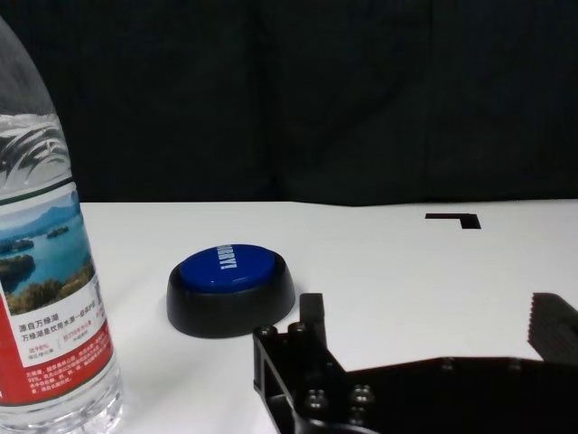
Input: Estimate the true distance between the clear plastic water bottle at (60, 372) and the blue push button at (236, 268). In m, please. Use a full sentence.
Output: The segment joining the clear plastic water bottle at (60, 372) and the blue push button at (236, 268) has a length of 0.138 m.
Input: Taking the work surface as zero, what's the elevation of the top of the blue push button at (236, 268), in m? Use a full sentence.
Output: Measured up from the work surface, the highest point of the blue push button at (236, 268) is at 0.040 m.
